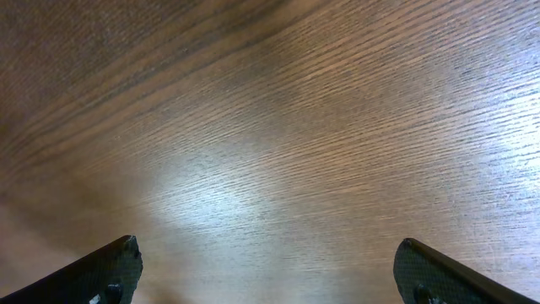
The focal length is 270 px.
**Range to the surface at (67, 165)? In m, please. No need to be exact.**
0.25 meters

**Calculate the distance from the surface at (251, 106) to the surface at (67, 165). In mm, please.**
200 millimeters

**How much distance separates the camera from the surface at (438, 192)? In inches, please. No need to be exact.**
6 inches

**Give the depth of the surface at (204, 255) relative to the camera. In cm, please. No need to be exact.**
27 centimeters

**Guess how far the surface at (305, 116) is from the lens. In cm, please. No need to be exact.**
16 centimeters

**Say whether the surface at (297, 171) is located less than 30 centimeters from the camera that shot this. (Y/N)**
Y

